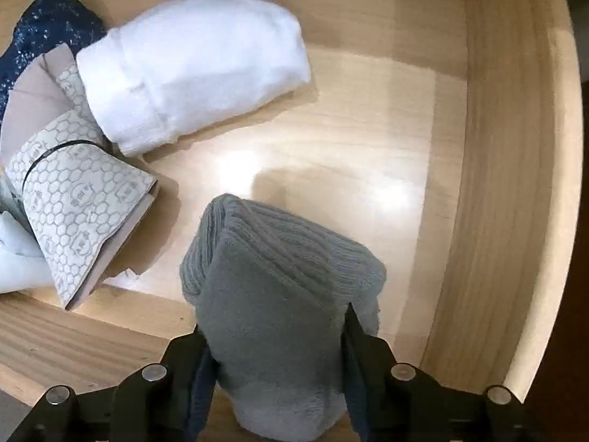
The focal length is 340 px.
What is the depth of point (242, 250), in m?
0.096
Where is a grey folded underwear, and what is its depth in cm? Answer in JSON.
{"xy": [279, 289], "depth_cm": 9.6}
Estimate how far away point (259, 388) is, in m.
0.097
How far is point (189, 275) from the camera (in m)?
0.104
